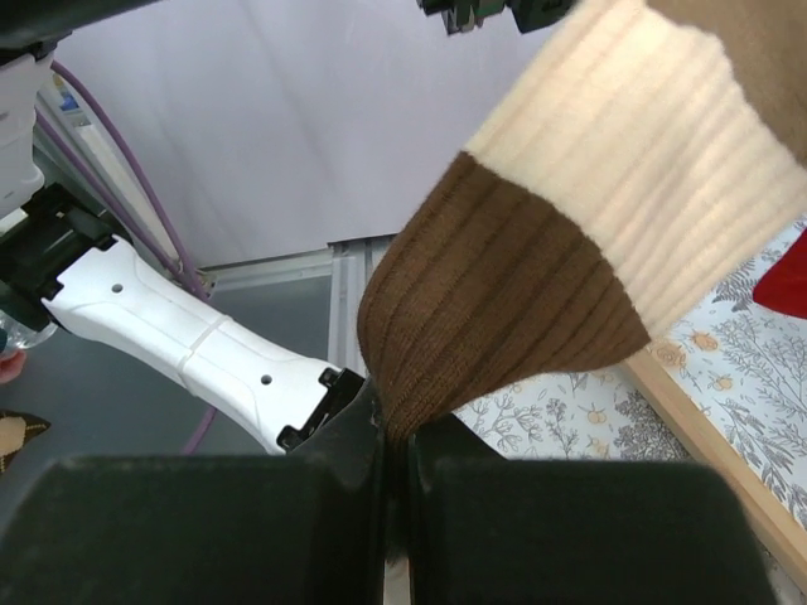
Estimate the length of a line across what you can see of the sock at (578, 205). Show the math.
Physical size ≈ 9.4 cm
Edges: (376, 383), (758, 48)
Apparent size = sqrt((758 - 376)^2 + (383 - 48)^2) = 508 px
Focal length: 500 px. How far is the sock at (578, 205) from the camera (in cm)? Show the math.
Distance = focal length * physical size / apparent size = 500 * 9.4 / 508 = 9.3 cm
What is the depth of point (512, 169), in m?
0.09
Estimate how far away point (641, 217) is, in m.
0.09
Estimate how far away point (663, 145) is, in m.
0.09
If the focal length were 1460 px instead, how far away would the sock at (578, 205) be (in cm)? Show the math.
Distance = focal length * physical size / apparent size = 1460 * 9.4 / 508 = 27.0 cm
